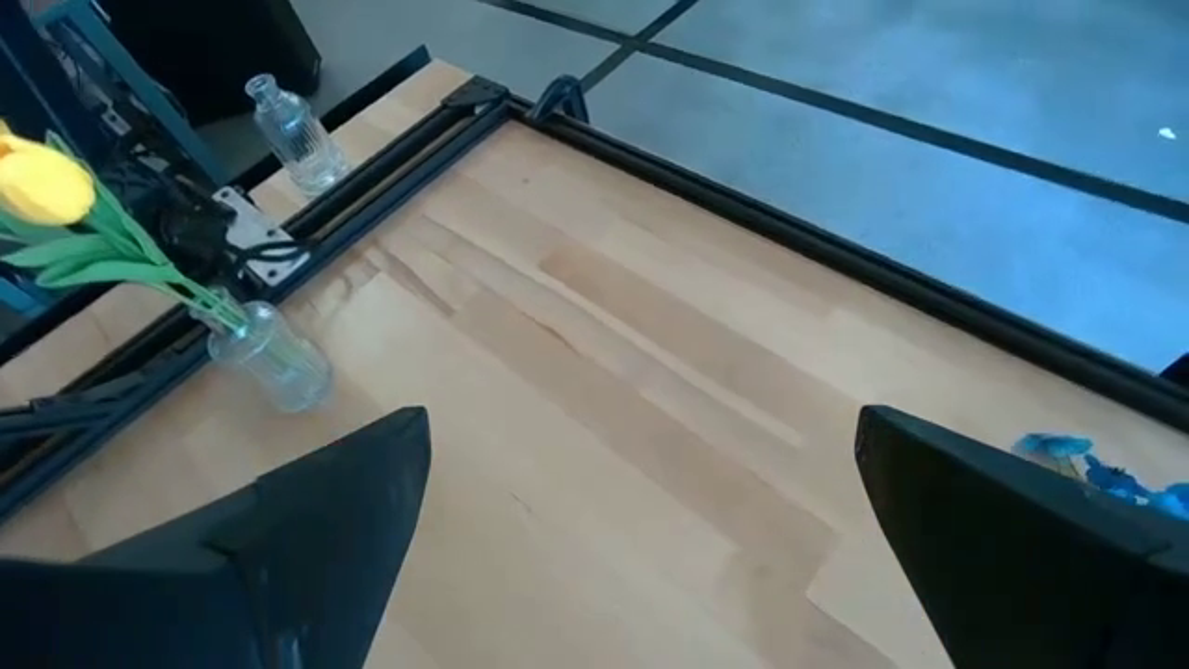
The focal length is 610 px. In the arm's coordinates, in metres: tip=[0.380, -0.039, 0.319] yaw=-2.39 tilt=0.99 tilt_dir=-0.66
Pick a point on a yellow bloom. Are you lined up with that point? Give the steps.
Yellow bloom: pixel (47, 184)
Spot straight below the gripper: (733, 660)
Error right in the picture ≈ -0.328 m
Error up in the picture ≈ 0.201 m
Picture right, in the arm's axes = (cos(yaw), sin(yaw)) = (cos(-2.39), sin(-2.39)) = (-0.731, -0.683)
Picture up, in the arm's axes = (-sin(yaw), cos(yaw)) = (0.683, -0.731)
Move = error right × picture right + error up × picture up = -0.328 × (-0.731, -0.683) + 0.201 × (0.683, -0.731) = (0.377, 0.077) m
Target = tip + move = (0.380, -0.039) + (0.377, 0.077) = (0.757, 0.038) m
Distance to move = √(0.377² + 0.077²) = 0.385 m
Lined up (within 0.02 m)? 0.385 ≥ 0.02, so no
